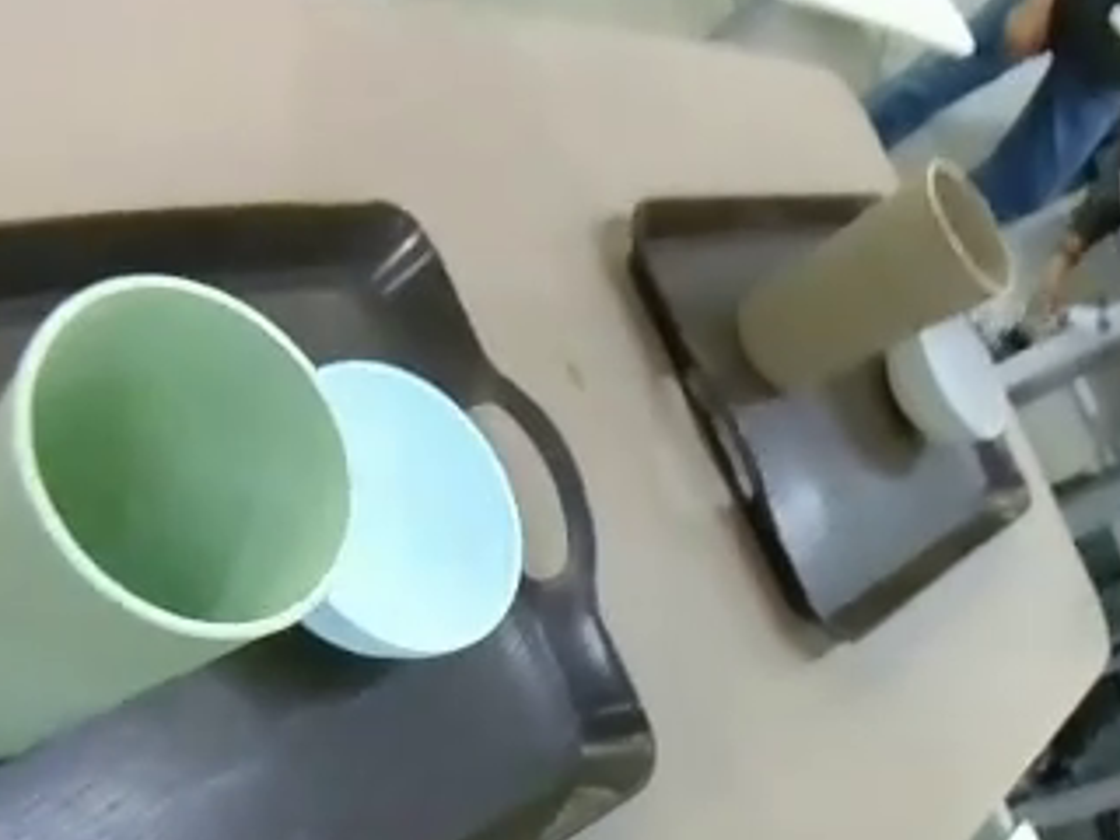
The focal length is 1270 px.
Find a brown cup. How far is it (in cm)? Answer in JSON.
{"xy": [918, 257], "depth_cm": 69.4}
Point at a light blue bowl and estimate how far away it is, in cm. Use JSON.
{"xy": [421, 582], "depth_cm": 44.7}
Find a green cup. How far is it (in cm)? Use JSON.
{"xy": [141, 519], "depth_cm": 34.2}
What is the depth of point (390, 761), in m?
0.47
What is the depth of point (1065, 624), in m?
1.04
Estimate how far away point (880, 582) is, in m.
0.81
